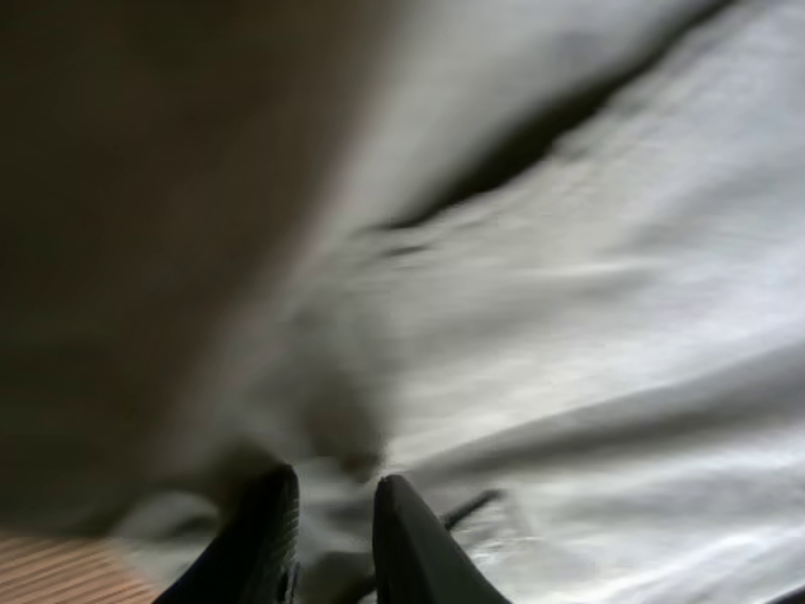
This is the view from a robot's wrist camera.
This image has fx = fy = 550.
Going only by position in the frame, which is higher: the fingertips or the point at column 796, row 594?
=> the fingertips
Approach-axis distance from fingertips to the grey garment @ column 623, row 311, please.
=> ~0.9 in
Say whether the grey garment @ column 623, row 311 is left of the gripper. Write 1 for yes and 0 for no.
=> 0
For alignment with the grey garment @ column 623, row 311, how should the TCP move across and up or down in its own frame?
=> 2.2 in to the right / 1.0 in up
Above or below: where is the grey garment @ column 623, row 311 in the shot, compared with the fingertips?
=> above
